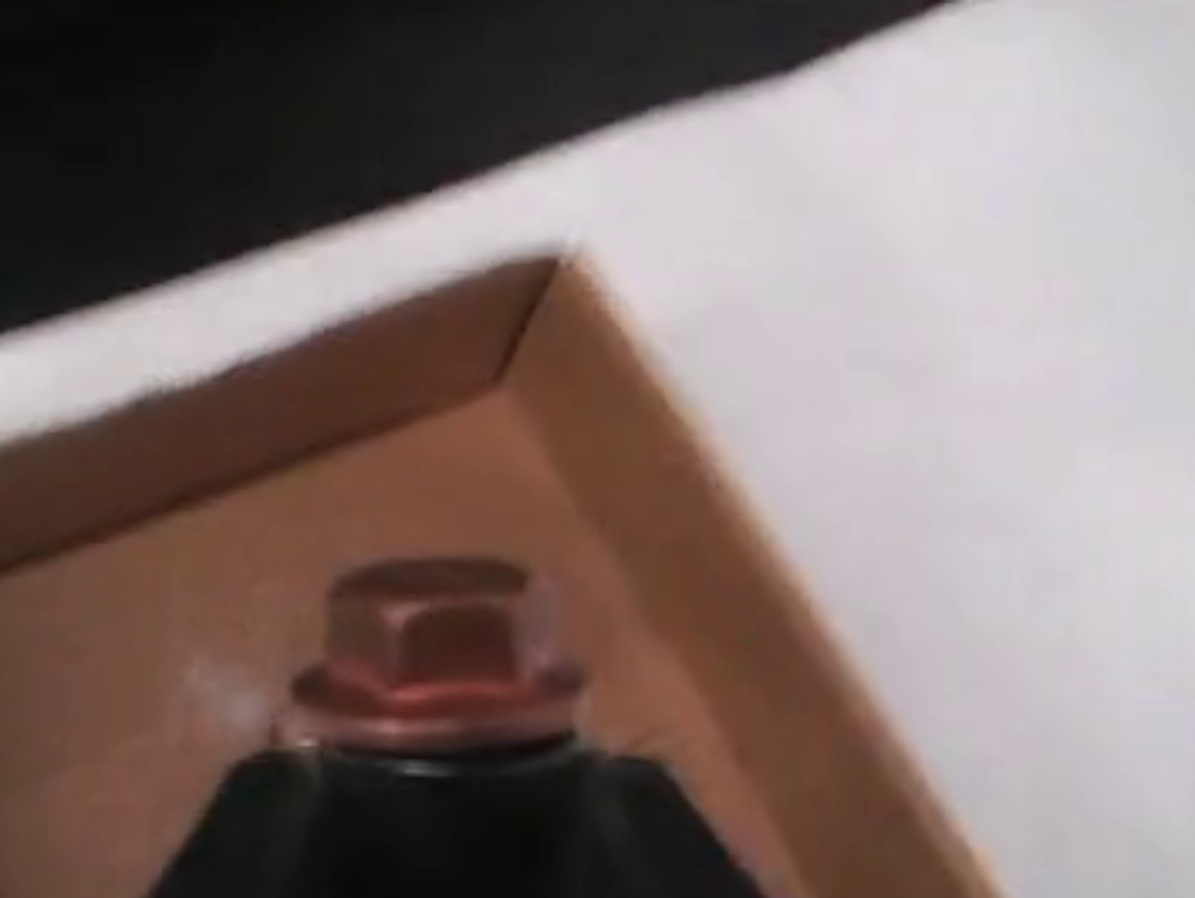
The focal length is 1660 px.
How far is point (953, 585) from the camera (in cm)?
30.5
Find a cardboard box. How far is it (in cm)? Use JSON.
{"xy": [32, 639], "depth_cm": 27.8}
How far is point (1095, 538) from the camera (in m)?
0.312
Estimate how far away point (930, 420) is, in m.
0.319
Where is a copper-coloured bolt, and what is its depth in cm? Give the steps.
Pixel: (443, 659)
Edges: (325, 654), (562, 654)
Size in pixels = 562 - 325 = 237 px
True size ≈ 1.6 cm
Depth = focal length · true size / size in pixels = 1660 · 1.6 / 237 = 11.2 cm
